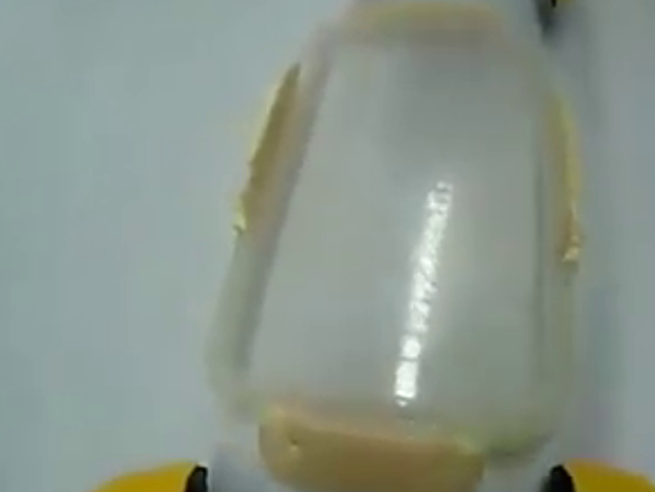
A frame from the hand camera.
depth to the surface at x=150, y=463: 14 cm
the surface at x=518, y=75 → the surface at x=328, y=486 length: 18 cm
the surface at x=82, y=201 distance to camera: 20 cm
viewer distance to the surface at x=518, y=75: 19 cm
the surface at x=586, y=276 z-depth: 14 cm
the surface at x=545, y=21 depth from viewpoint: 20 cm
